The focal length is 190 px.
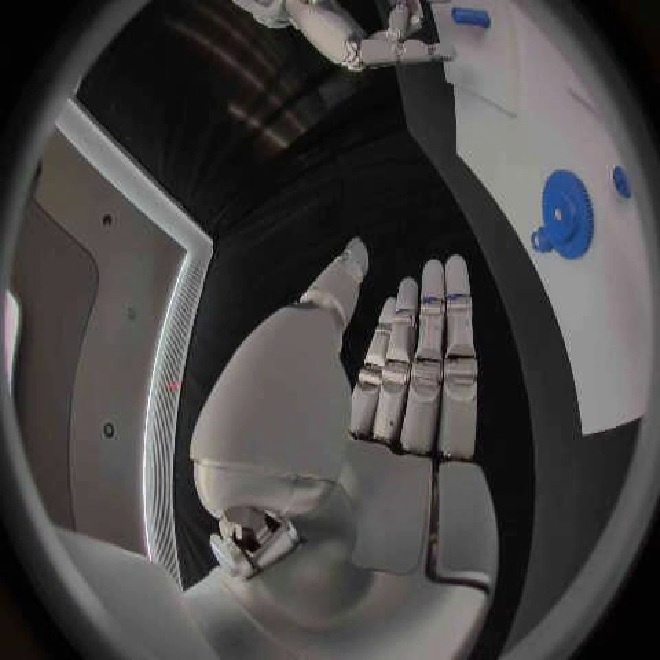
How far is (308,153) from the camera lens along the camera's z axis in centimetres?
101.9

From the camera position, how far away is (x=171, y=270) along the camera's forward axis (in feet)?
3.57

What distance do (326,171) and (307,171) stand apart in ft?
0.56

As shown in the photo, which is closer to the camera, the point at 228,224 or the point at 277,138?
the point at 277,138

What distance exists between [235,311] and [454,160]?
43.11 inches

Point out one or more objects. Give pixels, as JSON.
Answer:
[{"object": "gear", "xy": [564, 213]}]

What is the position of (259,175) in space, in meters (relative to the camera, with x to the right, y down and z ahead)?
(-0.508, -0.845, 1.064)

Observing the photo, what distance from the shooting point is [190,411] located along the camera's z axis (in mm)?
1000

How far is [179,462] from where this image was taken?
0.95 metres

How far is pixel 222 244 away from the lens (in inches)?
54.21

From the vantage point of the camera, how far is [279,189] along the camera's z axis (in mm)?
1195

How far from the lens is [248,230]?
122.7 centimetres

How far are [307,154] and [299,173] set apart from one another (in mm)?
135

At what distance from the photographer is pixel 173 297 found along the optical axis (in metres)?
1.11

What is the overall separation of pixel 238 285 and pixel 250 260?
145 millimetres

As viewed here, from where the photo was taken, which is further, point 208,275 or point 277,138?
point 208,275

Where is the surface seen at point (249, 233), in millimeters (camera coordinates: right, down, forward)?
(-601, -557, 1204)
